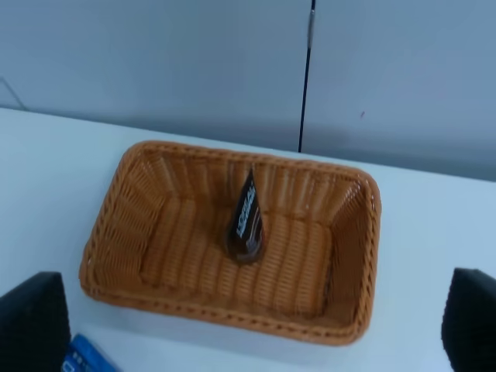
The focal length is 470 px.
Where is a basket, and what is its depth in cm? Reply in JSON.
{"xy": [156, 257], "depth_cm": 55.9}
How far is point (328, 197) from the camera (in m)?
0.544
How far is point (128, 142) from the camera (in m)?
0.655
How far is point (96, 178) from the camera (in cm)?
63.0
